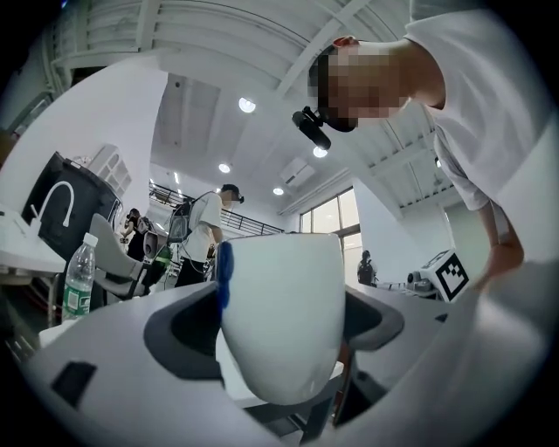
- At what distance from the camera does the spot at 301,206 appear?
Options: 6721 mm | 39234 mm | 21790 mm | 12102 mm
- 6721 mm
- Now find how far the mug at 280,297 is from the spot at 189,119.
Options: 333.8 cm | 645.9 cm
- 645.9 cm
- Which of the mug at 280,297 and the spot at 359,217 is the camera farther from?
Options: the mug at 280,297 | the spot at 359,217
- the spot at 359,217
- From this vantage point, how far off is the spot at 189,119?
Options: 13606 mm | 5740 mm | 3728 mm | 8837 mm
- 3728 mm
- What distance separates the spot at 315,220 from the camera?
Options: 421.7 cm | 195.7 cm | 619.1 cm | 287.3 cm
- 619.1 cm
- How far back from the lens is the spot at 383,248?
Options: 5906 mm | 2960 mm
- 2960 mm
